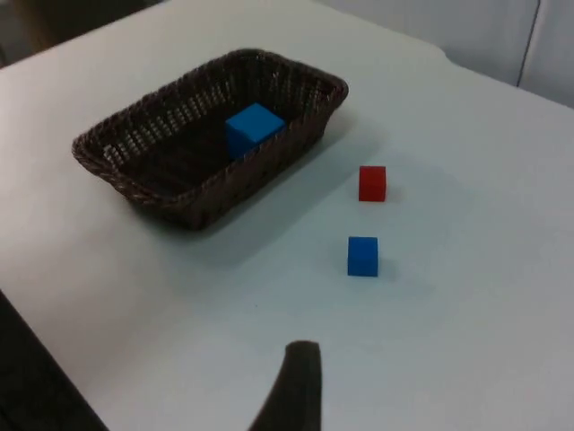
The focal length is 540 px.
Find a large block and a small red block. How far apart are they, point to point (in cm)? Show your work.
Large block: pixel (254, 127), depth ~ 60.6 cm
Small red block: pixel (372, 184), depth ~ 59.0 cm
Difference across the image ~ 14.4 cm
Depth difference = 60.6 - 59.0 = 1.6 cm
Straight-line distance = sqrt(difference across the image**2 + depth difference**2) = sqrt(14.4**2 + 1.6**2) = 14.5 cm
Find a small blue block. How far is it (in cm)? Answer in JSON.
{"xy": [363, 256], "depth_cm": 51.3}
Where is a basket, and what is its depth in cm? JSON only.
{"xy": [223, 180], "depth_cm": 53.7}
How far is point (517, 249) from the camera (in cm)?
54.6
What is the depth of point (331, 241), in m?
0.56
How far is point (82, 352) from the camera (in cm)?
48.3
